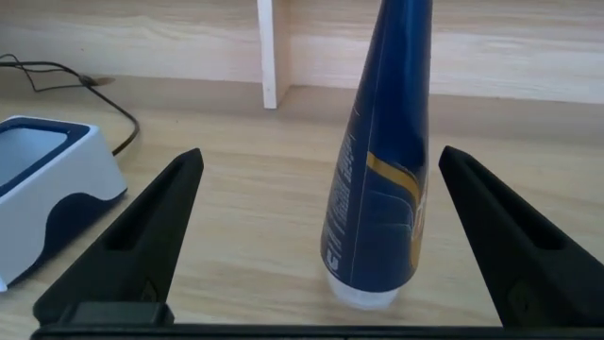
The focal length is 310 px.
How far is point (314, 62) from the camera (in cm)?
48.8
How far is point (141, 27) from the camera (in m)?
0.511
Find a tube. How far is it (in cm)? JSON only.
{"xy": [383, 179], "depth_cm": 11.7}
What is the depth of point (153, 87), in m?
0.514
